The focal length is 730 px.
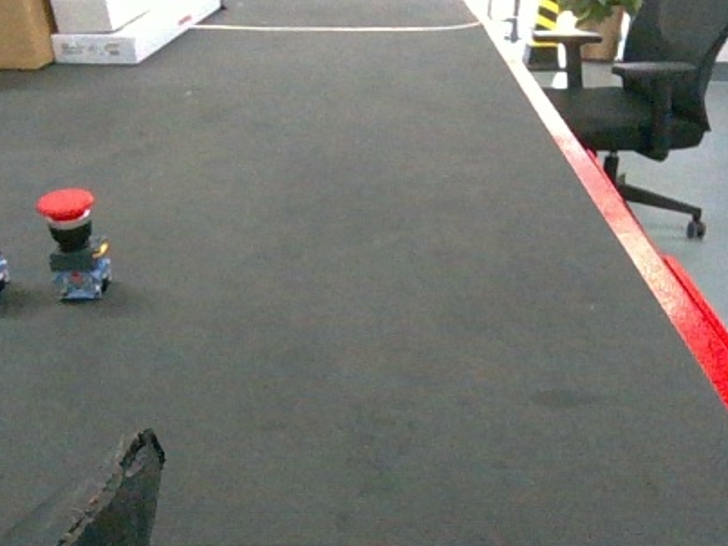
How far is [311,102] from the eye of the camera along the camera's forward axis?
39.92 inches

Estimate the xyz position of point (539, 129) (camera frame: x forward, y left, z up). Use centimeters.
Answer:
(92.7, -22.3, 18.3)

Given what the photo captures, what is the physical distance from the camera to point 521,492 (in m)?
0.380

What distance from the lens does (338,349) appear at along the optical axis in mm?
495

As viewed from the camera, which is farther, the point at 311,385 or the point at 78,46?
the point at 78,46

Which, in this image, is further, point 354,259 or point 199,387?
point 354,259

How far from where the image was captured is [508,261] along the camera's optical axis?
617mm

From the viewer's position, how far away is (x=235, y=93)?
105.6 centimetres

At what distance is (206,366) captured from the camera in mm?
478

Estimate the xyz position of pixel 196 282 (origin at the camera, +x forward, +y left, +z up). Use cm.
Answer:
(57.4, 13.2, -0.8)

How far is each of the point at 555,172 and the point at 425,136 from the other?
6.98 inches

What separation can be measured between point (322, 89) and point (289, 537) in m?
0.815

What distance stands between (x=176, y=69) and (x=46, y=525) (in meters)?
1.172

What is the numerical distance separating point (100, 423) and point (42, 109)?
27.12 inches

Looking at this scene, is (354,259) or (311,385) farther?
(354,259)

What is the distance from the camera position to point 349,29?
145.5 centimetres

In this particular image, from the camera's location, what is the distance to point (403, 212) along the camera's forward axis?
27.63 inches

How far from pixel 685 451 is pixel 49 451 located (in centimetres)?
36.1

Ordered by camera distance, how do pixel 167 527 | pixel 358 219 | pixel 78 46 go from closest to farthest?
pixel 167 527 → pixel 358 219 → pixel 78 46

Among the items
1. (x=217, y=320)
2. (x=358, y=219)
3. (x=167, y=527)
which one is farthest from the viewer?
(x=358, y=219)

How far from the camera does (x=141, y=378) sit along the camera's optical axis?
466 millimetres

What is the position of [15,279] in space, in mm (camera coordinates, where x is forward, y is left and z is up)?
(577, 274, -5)

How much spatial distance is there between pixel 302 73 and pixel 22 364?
775 mm
